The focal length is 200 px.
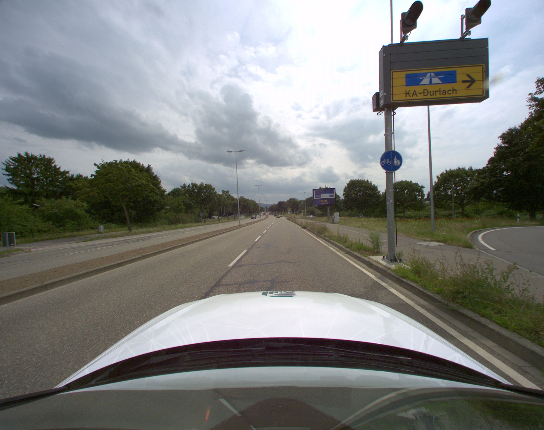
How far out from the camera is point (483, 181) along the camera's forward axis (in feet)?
103

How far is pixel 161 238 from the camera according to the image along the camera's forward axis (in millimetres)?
15582

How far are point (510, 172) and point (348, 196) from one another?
33745 millimetres

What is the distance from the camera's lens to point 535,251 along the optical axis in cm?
790

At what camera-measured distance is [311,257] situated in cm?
712

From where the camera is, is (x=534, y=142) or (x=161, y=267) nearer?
(x=161, y=267)

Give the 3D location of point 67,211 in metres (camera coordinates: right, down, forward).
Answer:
(-27.03, -0.29, 26.40)

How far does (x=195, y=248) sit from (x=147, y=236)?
11.6 meters

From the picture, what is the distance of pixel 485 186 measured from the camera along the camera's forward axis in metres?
30.7

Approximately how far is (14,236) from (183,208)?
3500cm

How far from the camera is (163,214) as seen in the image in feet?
146

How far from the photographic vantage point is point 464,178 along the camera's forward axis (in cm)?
4486

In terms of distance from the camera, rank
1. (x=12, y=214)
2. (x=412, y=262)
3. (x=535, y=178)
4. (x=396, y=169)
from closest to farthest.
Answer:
(x=412, y=262), (x=396, y=169), (x=12, y=214), (x=535, y=178)

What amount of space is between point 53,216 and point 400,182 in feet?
223

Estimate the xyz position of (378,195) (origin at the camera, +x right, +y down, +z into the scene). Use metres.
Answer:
(29.17, -5.15, 57.82)

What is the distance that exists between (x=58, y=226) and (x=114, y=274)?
30.0 metres

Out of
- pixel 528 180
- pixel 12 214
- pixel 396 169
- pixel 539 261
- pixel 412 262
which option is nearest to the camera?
pixel 412 262

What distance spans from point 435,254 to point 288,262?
512 cm

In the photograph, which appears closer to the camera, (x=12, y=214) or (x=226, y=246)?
(x=226, y=246)

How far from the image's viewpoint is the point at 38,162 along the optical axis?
42.7 metres

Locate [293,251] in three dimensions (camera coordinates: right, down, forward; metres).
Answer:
(0.73, 1.53, 8.49)

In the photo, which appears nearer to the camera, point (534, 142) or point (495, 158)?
point (534, 142)

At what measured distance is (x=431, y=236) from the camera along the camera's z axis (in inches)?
416
